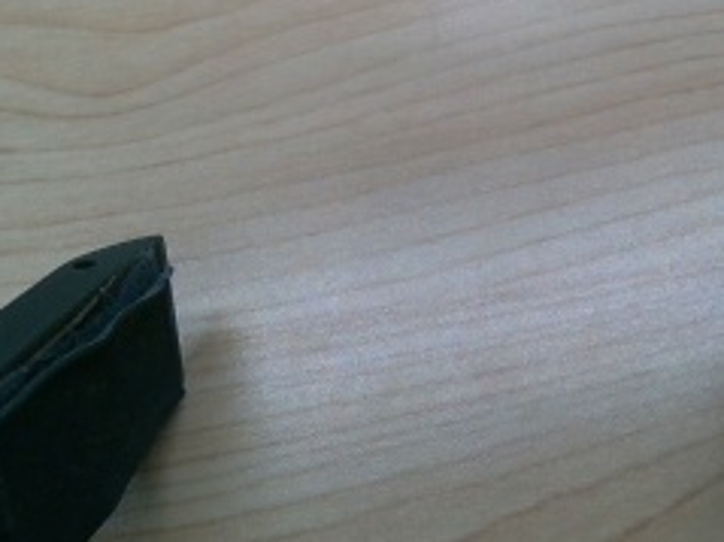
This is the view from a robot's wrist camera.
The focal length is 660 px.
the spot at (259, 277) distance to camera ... 107 millimeters
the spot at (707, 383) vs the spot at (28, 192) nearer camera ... the spot at (707, 383)
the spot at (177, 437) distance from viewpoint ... 100 millimeters
